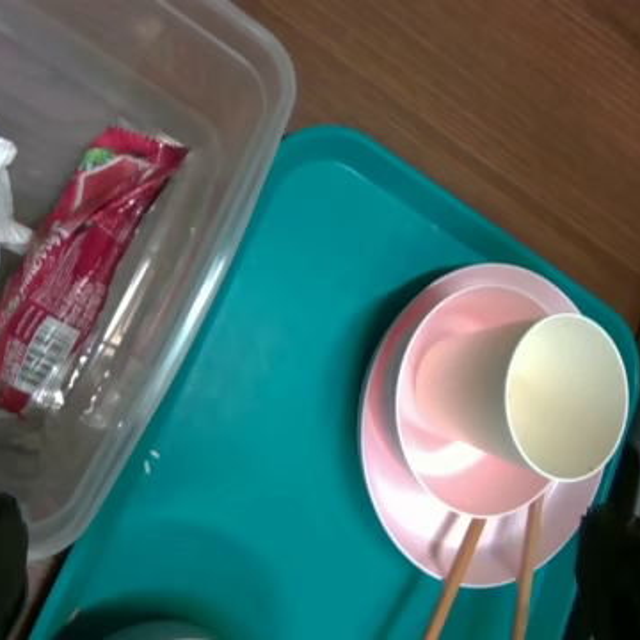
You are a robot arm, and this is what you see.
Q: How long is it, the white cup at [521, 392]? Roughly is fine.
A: 4 inches.
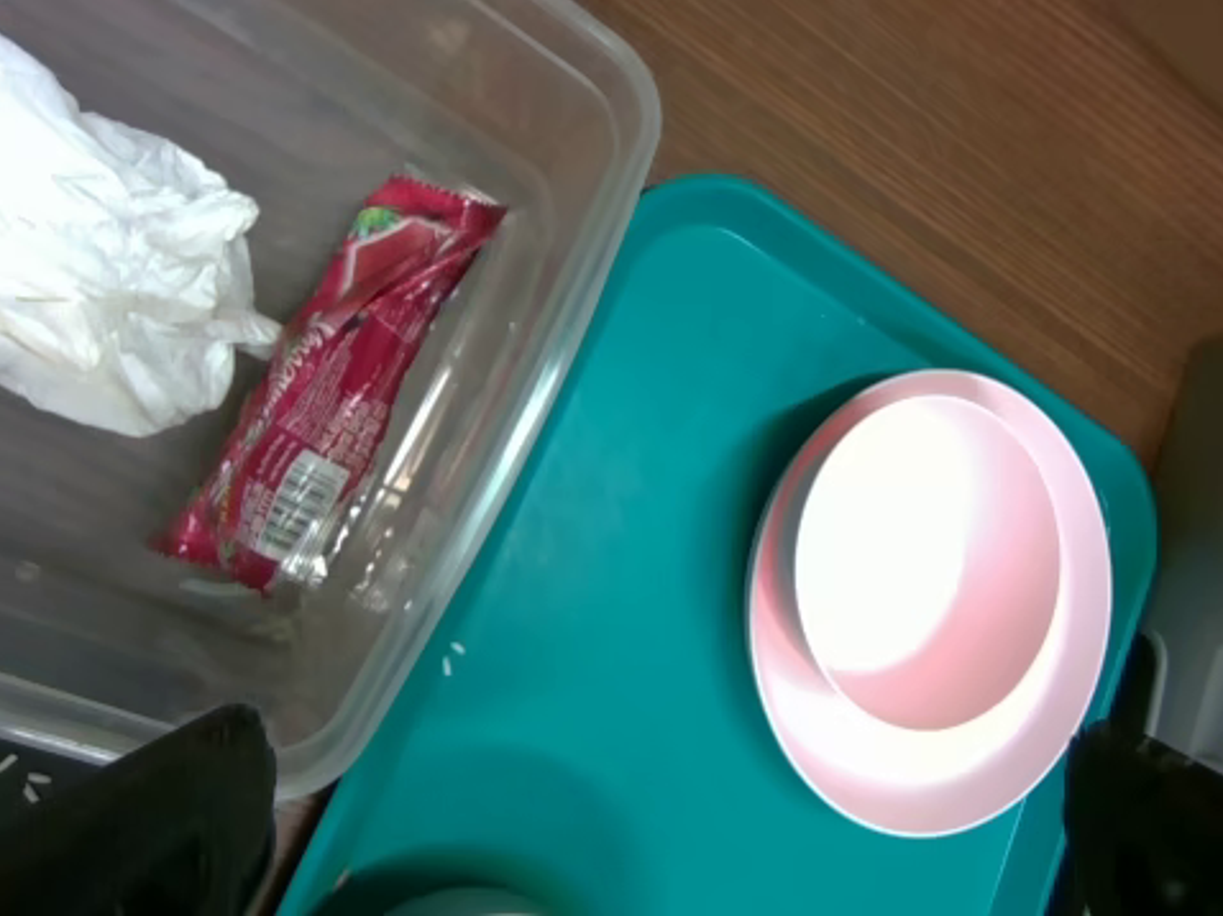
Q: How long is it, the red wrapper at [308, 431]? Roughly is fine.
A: 5 inches.
